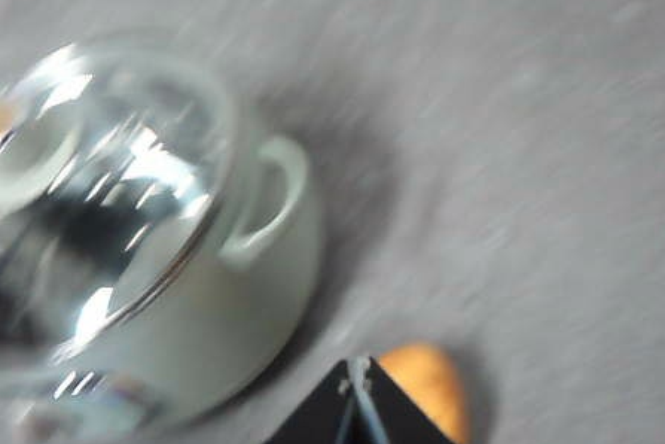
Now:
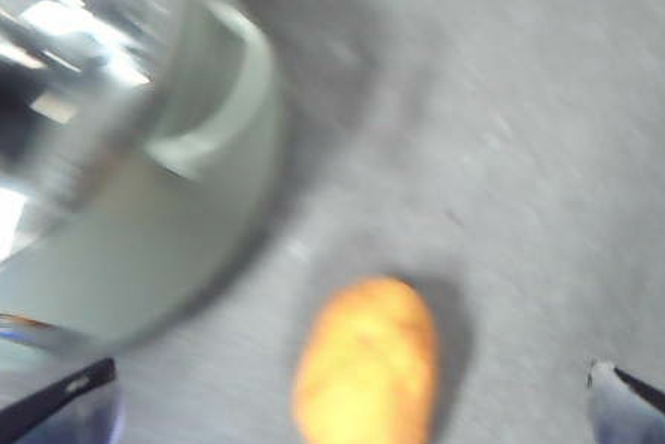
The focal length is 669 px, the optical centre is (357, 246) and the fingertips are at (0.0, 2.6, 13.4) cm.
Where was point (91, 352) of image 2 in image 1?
[168, 425]
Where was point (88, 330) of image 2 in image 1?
[177, 393]
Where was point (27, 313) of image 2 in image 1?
[131, 373]
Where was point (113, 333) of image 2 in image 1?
[196, 402]
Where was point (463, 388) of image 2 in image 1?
[491, 441]
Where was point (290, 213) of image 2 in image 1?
[331, 306]
